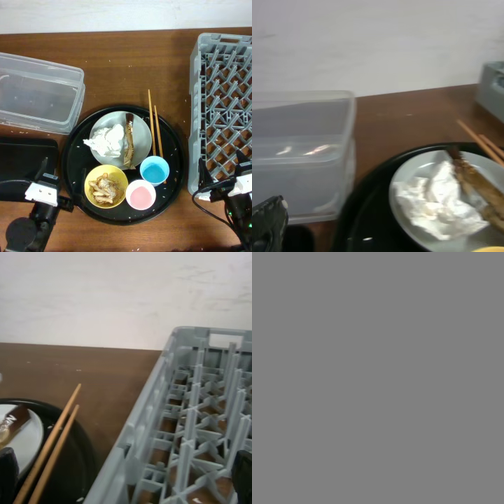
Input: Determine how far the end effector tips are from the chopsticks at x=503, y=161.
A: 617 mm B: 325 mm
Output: B
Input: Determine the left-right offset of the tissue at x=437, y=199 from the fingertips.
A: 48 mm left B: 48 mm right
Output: B
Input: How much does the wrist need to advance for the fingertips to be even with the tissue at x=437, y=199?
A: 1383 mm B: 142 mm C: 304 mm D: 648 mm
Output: B
